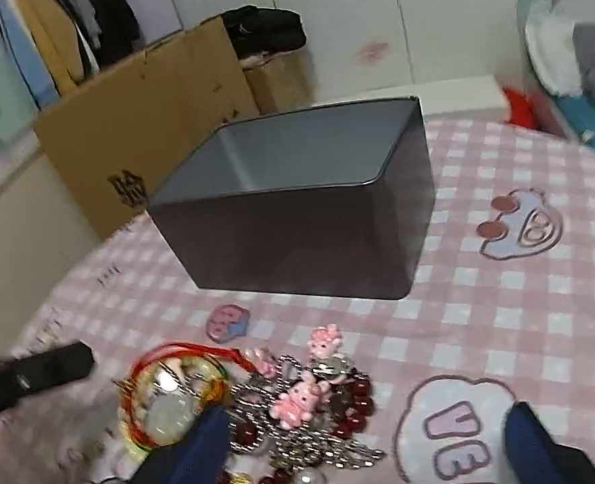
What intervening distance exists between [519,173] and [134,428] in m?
0.27

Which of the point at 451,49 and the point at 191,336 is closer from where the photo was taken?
the point at 191,336

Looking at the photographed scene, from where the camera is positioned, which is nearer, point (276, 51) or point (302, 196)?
point (302, 196)

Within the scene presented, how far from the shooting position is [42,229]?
923mm

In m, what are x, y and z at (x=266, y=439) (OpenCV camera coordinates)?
(-0.014, 0.079, 0.156)

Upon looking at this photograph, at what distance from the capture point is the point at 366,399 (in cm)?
15.6

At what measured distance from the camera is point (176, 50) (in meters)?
0.77

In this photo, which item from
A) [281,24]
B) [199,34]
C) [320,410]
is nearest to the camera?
[320,410]

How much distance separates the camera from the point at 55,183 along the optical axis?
964 mm

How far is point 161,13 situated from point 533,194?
4.700 ft

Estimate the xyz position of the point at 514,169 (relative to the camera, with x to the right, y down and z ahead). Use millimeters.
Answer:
(141, -52, 249)

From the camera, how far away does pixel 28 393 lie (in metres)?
0.15

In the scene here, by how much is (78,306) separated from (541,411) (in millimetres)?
325

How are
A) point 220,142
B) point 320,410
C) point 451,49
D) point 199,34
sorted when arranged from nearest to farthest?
1. point 320,410
2. point 220,142
3. point 199,34
4. point 451,49

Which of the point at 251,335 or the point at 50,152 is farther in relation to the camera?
the point at 50,152

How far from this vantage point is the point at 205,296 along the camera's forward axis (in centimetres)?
25.5

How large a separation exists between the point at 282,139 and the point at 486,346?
6.14 inches

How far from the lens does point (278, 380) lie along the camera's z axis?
0.583ft

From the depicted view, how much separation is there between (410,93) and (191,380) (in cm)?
124.0

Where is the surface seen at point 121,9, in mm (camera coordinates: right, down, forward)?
(-611, -782, 1158)

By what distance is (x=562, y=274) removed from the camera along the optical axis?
173 millimetres

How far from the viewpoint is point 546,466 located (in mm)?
71

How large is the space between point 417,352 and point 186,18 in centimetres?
149.5
